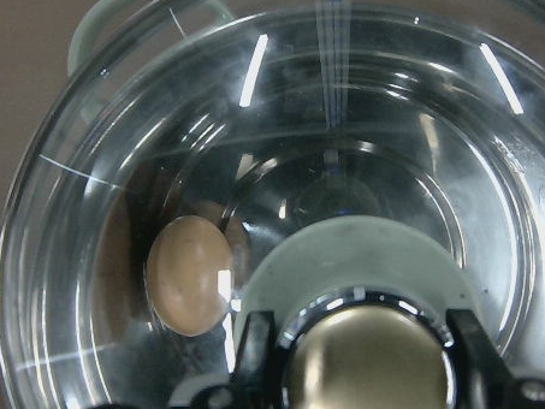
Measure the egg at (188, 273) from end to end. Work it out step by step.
Physical span ≈ 5.7 cm
Edge pixels: (188, 215), (188, 336)
Apparent span = 336 − 215 = 121 px
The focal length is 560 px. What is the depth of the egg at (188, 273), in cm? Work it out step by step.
Distance = focal length × physical span / apparent span = 560 × 5.7 / 121 = 26.4 cm
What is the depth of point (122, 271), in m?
0.24
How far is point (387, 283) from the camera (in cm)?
15.3
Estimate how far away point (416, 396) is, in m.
0.13
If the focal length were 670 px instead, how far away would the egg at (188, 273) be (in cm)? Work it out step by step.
Distance = focal length × physical span / apparent span = 670 × 5.7 / 121 = 31.6 cm
